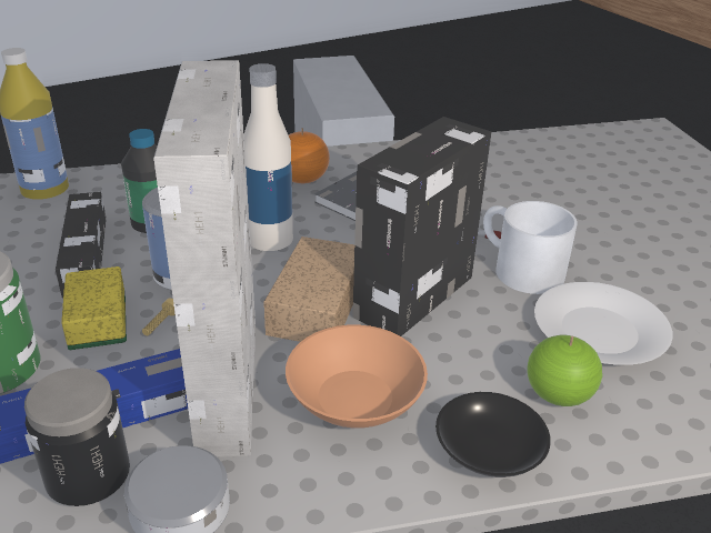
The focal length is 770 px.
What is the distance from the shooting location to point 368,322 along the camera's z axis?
2.823ft

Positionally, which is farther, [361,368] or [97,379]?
[361,368]

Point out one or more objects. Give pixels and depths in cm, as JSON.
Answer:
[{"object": "mug", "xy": [529, 252], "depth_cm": 89.2}, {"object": "plate", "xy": [606, 321], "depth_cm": 87.5}, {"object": "bottle", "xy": [30, 129], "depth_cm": 101.9}]

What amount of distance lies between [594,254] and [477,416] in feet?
1.153

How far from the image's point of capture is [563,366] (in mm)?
731

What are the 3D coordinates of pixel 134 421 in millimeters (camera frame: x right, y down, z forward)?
(-211, 148, 727)

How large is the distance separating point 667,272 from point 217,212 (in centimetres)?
63.7

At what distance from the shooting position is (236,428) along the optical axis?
0.680 metres

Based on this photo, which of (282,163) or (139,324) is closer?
(139,324)

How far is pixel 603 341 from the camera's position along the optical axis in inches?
33.32

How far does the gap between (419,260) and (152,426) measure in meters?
0.318

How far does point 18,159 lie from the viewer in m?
1.045

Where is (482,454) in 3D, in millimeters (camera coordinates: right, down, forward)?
(116, 172, 708)

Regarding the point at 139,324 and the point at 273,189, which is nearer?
the point at 139,324

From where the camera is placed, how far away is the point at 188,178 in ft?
1.760

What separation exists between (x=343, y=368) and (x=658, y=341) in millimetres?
338

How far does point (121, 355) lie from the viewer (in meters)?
0.811

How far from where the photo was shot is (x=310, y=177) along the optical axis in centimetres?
110.2
